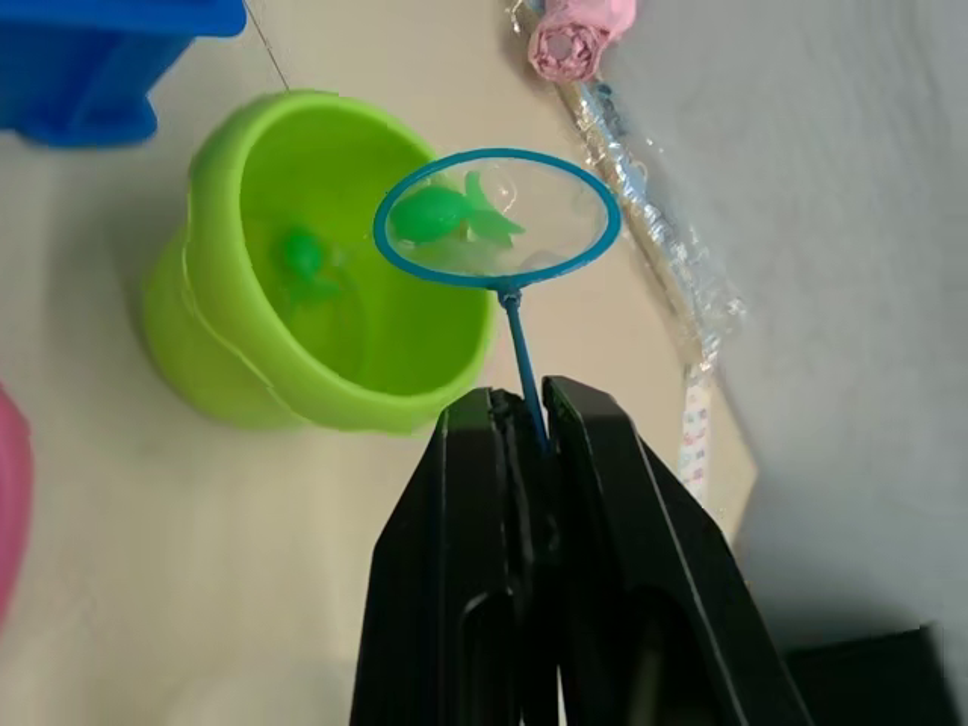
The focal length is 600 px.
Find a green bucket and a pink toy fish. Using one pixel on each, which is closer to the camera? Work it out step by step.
Green bucket: at (371, 359), depth ≈ 26.4 cm
Pink toy fish: at (577, 29), depth ≈ 48.0 cm
Depths: 26.4 < 48.0
Closer to the camera: green bucket
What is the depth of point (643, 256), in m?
0.58
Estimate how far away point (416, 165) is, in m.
0.24
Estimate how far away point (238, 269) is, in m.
0.17
